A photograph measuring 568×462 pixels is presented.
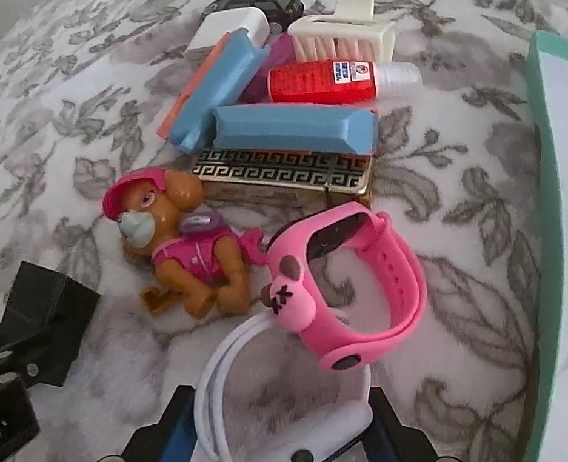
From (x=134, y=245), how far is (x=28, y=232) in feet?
0.402

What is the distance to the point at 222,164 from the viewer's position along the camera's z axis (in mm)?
165

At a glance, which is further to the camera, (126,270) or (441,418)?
(126,270)

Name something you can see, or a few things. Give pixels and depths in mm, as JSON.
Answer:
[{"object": "green-rimmed white tray", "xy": [542, 245], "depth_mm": 129}, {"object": "pink smartwatch", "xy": [348, 287], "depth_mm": 142}, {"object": "pink-capped toy dog", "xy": [184, 251], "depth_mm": 140}, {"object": "white smartwatch", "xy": [305, 451], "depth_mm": 87}]

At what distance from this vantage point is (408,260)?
5.09 inches

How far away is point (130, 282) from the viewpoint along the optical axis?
16.7 cm

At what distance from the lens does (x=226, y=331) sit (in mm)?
145

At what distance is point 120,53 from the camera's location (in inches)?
9.87

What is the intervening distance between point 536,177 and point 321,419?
0.143 meters

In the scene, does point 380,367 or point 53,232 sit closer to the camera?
point 380,367

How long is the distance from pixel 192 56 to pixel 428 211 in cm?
16.4

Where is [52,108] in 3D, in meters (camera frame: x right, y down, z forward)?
(-0.192, -0.112, 0.261)

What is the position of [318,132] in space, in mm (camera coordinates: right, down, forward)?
(13, -38, 140)

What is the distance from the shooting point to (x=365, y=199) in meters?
0.146

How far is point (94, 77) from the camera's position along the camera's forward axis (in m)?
0.256

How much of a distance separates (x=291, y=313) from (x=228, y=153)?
96 mm

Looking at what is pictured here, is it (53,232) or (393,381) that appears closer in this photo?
(393,381)

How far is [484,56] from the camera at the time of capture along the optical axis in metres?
0.183
